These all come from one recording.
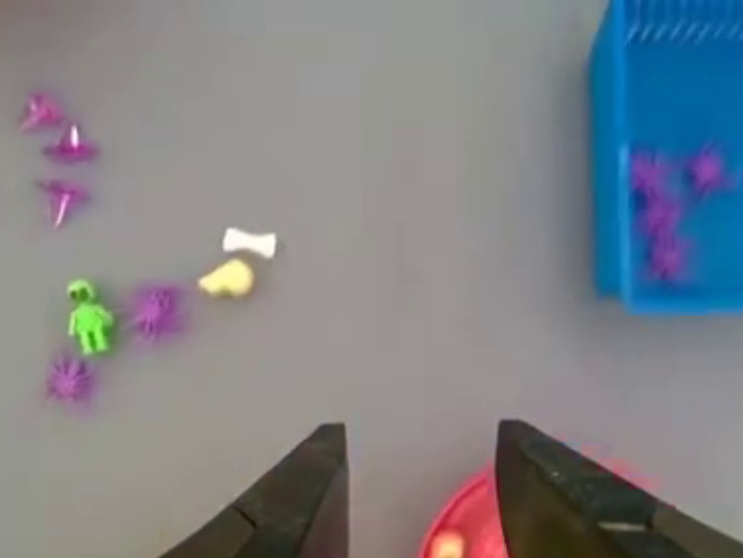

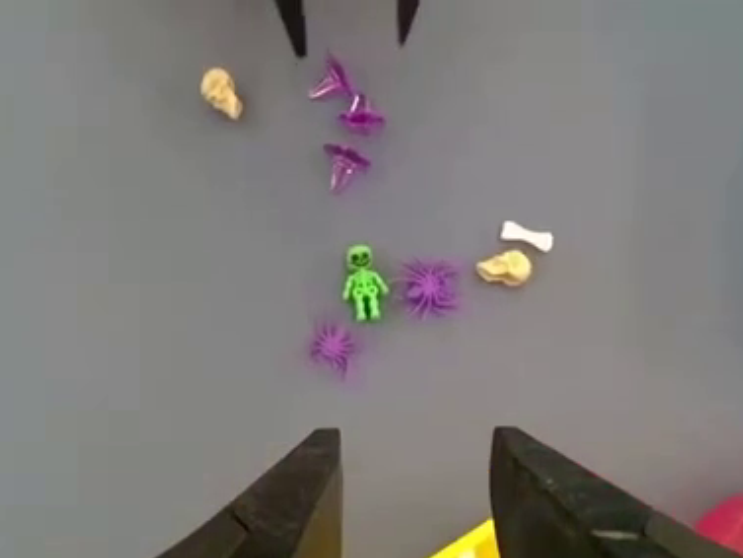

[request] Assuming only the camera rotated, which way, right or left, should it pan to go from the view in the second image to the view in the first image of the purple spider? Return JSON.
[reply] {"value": "right"}
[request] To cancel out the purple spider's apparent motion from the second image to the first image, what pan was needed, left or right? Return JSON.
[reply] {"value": "left"}
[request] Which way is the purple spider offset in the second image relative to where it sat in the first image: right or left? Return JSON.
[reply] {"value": "right"}
